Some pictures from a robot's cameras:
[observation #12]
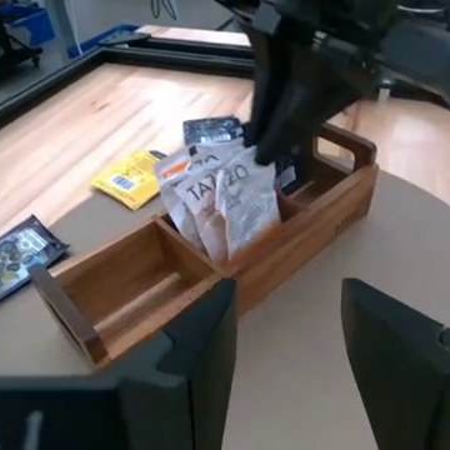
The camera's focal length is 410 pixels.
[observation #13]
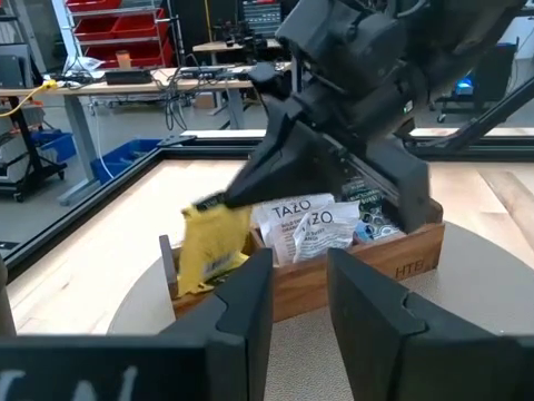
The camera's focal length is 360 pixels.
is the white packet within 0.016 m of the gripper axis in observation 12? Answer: No
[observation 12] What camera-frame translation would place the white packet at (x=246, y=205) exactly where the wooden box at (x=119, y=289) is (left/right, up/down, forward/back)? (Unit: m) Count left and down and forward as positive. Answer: (0.085, 0.056, -0.003)
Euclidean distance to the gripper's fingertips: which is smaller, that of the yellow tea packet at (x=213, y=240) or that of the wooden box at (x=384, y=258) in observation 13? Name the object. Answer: yellow tea packet
